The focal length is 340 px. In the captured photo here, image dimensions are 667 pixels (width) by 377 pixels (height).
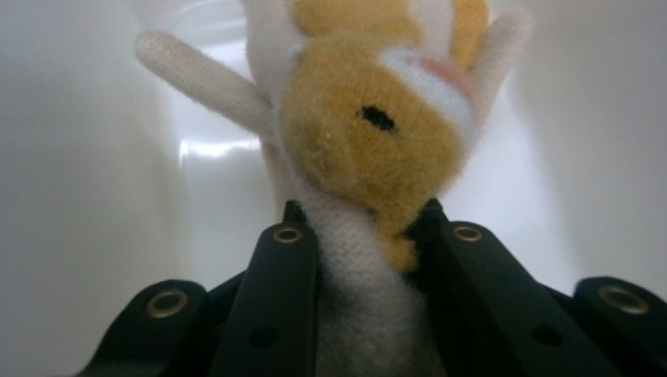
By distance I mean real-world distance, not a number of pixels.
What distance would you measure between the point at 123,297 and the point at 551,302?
0.150 m

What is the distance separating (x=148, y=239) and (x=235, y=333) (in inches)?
4.54

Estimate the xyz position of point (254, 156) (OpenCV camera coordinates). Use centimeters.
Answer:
(-3.7, -1.5, 16.3)

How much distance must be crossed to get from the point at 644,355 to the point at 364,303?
47 millimetres

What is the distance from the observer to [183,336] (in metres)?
0.052

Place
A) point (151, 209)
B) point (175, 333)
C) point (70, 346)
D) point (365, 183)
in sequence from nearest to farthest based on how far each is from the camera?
point (175, 333)
point (365, 183)
point (70, 346)
point (151, 209)

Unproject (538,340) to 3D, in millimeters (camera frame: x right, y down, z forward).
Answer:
(32, 23, 51)

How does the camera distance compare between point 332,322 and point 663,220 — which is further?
point 663,220

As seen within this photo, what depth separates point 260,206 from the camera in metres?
0.158

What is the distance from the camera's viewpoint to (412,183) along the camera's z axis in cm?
7.8

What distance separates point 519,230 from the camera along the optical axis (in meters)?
0.167

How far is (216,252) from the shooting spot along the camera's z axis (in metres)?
0.152

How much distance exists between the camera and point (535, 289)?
0.060m

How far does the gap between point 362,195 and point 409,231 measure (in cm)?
1.5

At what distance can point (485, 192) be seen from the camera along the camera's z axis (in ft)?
0.559

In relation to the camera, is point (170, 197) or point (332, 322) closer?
point (332, 322)

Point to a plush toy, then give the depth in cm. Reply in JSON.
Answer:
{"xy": [370, 142], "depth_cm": 7.4}

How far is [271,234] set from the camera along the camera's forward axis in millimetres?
80

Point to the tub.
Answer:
(96, 157)
